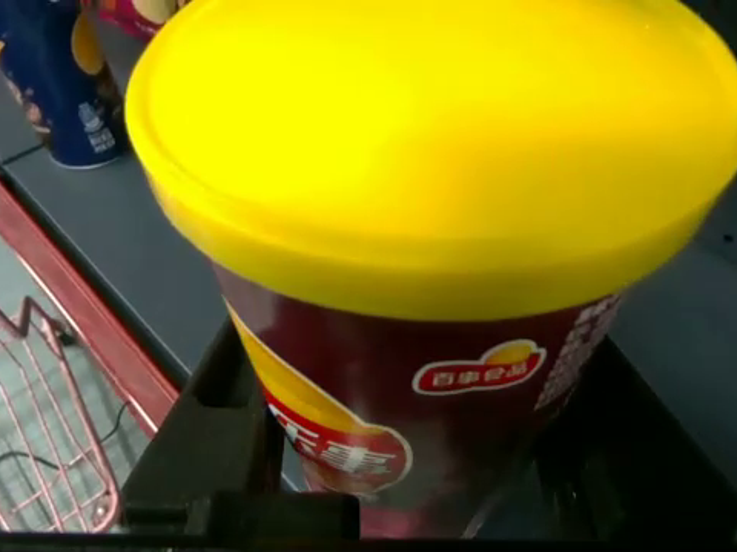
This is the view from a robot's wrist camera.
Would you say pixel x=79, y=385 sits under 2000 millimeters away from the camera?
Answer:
yes
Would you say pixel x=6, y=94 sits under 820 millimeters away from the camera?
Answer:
yes
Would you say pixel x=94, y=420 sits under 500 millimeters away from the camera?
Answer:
no
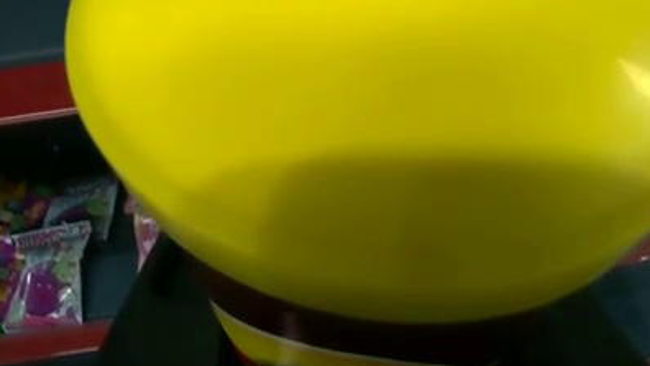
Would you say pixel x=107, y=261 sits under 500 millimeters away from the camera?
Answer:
no
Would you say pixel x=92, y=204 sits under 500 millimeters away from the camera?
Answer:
no
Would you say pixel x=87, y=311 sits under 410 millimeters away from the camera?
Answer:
no
